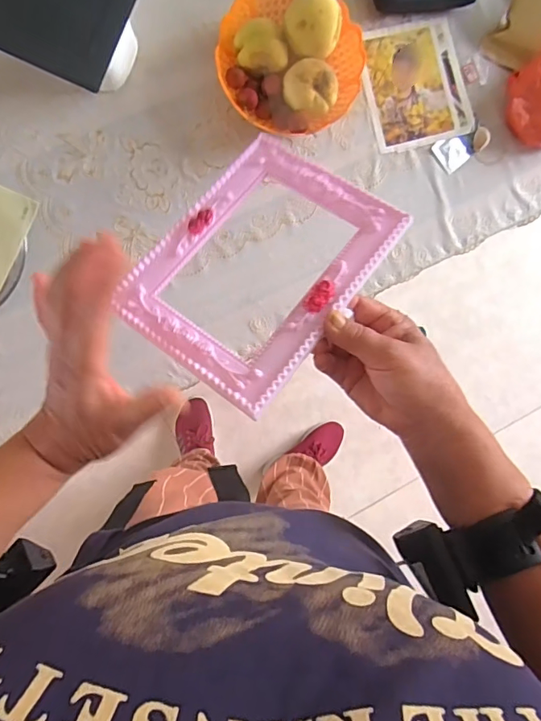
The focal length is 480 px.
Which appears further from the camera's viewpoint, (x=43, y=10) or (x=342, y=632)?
(x=43, y=10)

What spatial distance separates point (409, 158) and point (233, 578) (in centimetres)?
70.1

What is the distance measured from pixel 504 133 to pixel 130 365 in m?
0.675

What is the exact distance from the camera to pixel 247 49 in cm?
64.9

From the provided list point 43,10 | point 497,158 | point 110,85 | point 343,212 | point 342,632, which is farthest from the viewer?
point 497,158

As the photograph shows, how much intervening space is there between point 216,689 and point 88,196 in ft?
2.183

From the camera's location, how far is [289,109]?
0.662 meters

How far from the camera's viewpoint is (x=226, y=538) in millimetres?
271

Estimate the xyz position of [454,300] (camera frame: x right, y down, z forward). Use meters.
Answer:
(0.488, -0.159, 1.279)

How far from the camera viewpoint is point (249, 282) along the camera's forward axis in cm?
71.6

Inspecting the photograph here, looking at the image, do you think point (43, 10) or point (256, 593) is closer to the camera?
point (256, 593)

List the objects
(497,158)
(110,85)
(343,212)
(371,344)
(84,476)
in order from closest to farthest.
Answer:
(371,344) < (343,212) < (110,85) < (497,158) < (84,476)

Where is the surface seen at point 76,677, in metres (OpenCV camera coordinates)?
(-0.067, 0.111, 0.168)

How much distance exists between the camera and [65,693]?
16.3 cm

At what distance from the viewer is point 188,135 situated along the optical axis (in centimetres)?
69.7

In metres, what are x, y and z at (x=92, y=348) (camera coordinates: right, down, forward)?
(-0.112, -0.007, 0.305)

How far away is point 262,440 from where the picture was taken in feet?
4.054

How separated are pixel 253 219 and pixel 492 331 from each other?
2.861ft

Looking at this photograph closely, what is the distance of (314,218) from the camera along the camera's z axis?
2.342 feet

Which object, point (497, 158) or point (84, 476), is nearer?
point (497, 158)

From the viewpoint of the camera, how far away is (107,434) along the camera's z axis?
319 mm

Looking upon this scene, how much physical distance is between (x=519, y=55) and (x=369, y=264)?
64.6cm

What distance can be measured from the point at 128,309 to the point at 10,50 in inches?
14.18
